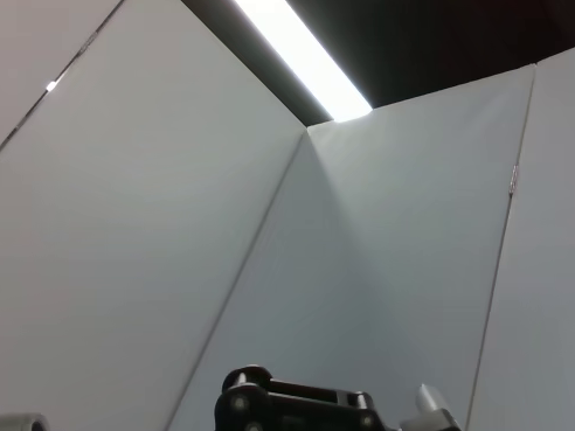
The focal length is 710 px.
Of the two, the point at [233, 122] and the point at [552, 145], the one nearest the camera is the point at [552, 145].
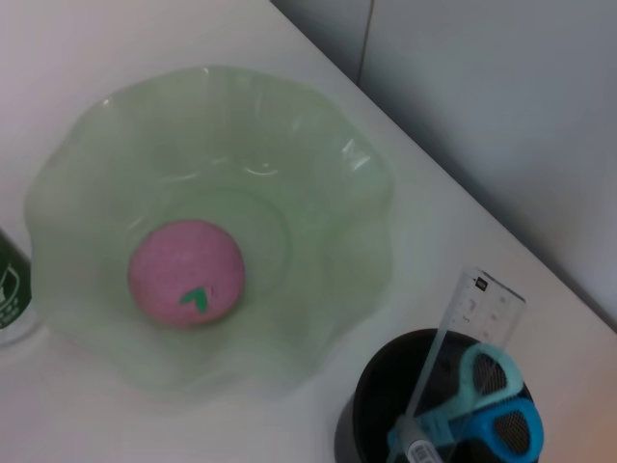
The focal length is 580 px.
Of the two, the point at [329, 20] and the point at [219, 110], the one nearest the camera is the point at [219, 110].
